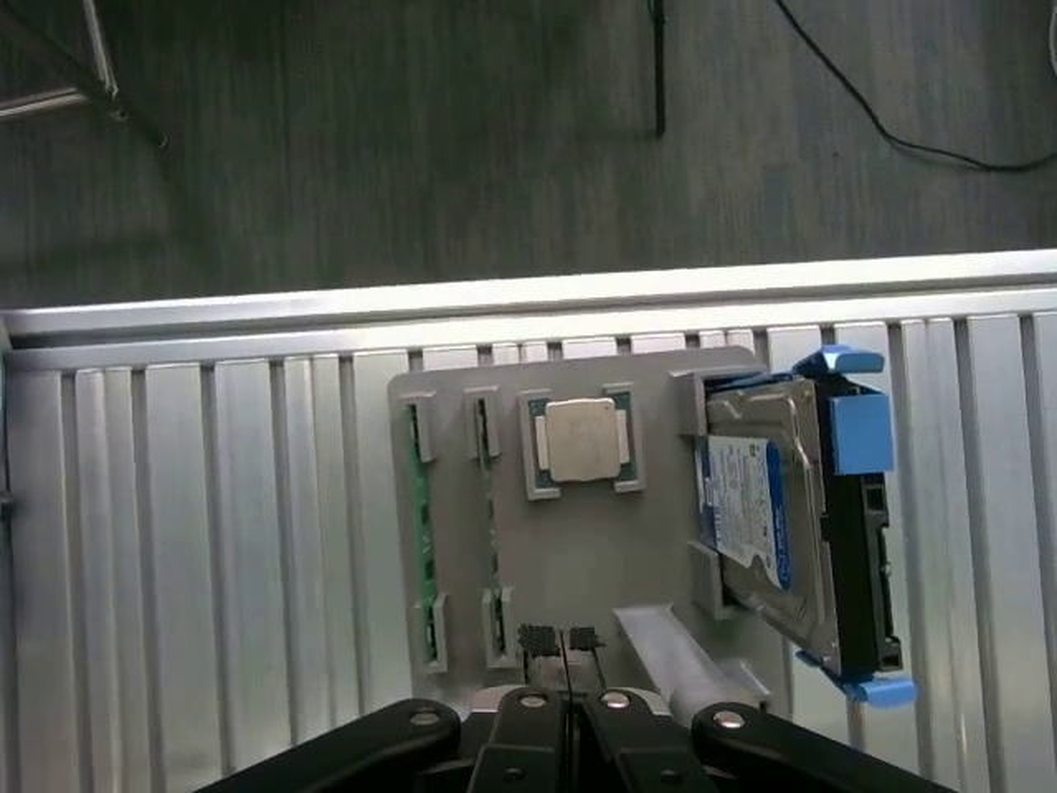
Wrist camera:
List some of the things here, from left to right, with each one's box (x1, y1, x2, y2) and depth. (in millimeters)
1. metal stand leg: [0, 0, 167, 149], 1015 mm
2. gray plastic tray: [390, 347, 788, 712], 361 mm
3. green memory module: [408, 405, 439, 662], 345 mm
4. green memory module: [474, 400, 507, 656], 342 mm
5. metal stand leg: [649, 0, 667, 139], 1101 mm
6. hard drive: [695, 372, 902, 681], 241 mm

